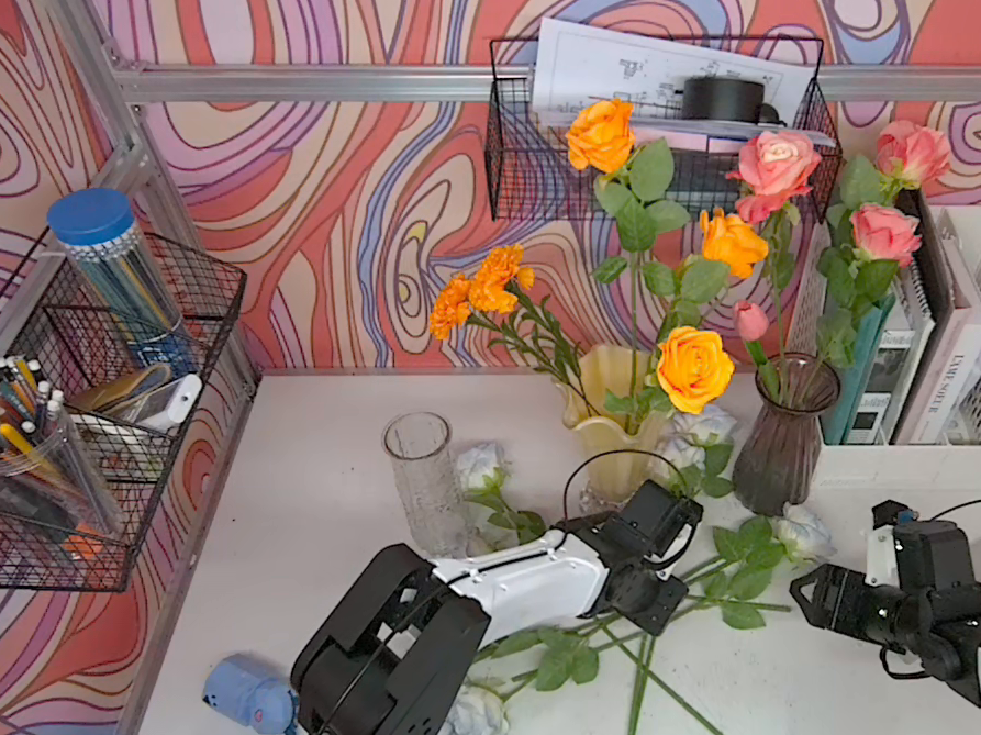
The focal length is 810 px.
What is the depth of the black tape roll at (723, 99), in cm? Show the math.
Physical size: about 8.9 cm
Edges: (680, 99), (766, 99)
Size in pixels = 766 - 680 = 86 px
Distance = focal length * physical size / size in pixels = 810 * 8.9 / 86 = 83.8 cm
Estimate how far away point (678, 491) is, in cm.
105.9
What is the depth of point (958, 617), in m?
0.712
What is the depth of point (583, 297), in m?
1.171
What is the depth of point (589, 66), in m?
0.869
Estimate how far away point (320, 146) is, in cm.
99.1
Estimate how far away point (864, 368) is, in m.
0.918
